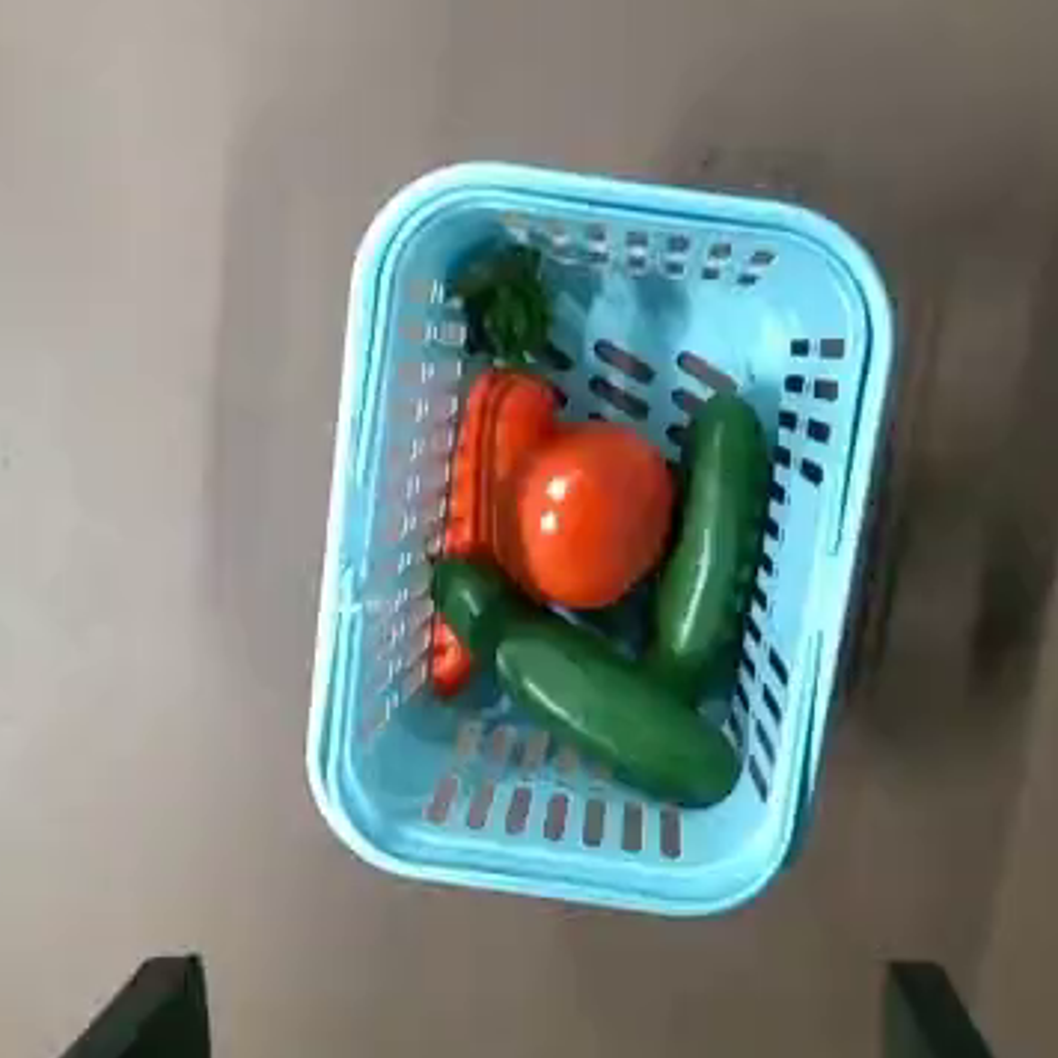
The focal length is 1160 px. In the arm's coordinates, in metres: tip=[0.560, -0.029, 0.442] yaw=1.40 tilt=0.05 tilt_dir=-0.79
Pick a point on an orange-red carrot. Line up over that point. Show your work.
Orange-red carrot: at (482, 479)
Where the gripper would land: (626, 559)
Error right in the image ≈ -0.068 m
Error up in the image ≈ 0.034 m
Image right, in the arm's axes = (cos(yaw), sin(yaw)) = (cos(1.40), sin(1.40)) = (0.170, 0.985)
Image up, in the arm's axes = (-sin(yaw), cos(yaw)) = (-0.985, 0.170)
Move = error right * image right + error up * image up = -0.068 * (0.170, 0.985) + 0.034 * (-0.985, 0.170) = (-0.045, -0.061) m
Goal = tip + move = (0.560, -0.029) + (-0.045, -0.061) = (0.515, -0.090) m
Length of the move = sqrt((-0.045)^2 + (-0.061)^2) = 0.076 m
Lined up before moving (within 0.02 m)? 0.076 >= 0.02, so no
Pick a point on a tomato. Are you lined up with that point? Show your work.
Tomato: at (592, 512)
Where the gripper would land: (626, 559)
Error right in the image ≈ -0.014 m
Error up in the image ≈ 0.022 m
Image right, in the arm's axes = (cos(yaw), sin(yaw)) = (cos(1.40), sin(1.40)) = (0.170, 0.985)
Image up, in the arm's axes = (-sin(yaw), cos(yaw)) = (-0.985, 0.170)
Move = error right * image right + error up * image up = -0.014 * (0.170, 0.985) + 0.022 * (-0.985, 0.170) = (-0.024, -0.010) m
Goal = tip + move = (0.560, -0.029) + (-0.024, -0.010) = (0.536, -0.039) m
Length of the move = sqrt((-0.024)^2 + (-0.010)^2) = 0.026 m
Lined up (within 0.02 m)? 0.026 >= 0.02, so no
